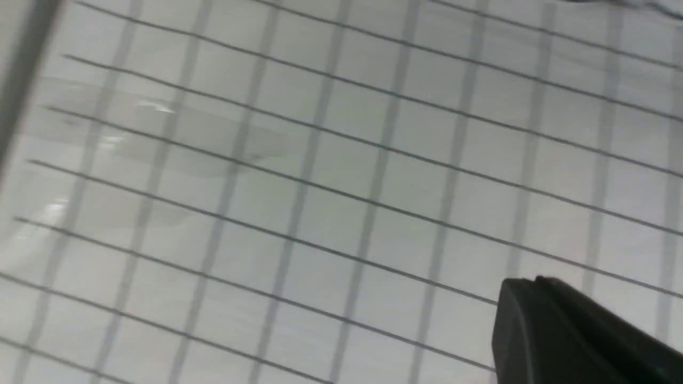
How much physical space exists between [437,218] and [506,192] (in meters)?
0.05

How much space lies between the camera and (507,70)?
0.36 m

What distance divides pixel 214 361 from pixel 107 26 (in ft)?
0.81

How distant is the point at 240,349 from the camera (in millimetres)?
306

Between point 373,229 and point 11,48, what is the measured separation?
276 mm

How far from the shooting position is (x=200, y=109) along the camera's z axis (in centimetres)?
33.8

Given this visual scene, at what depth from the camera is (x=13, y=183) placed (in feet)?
1.05

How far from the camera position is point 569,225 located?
1.081 feet

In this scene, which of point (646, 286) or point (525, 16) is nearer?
point (646, 286)

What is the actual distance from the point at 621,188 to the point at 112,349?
35.6 centimetres

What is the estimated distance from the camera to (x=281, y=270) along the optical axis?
0.32m

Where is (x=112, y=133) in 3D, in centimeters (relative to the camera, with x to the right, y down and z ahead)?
(-15.9, -4.4, 33.1)

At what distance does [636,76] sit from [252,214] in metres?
0.30

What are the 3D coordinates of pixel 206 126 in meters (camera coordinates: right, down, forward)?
(-0.096, -0.050, 0.335)

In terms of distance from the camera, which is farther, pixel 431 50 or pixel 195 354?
pixel 431 50

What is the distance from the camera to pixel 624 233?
329mm

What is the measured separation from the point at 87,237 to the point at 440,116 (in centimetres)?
25.4

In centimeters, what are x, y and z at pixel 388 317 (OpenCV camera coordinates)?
(2.8, 7.7, 31.2)

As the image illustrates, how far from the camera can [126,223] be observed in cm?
31.9

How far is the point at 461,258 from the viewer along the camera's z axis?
32.1 cm
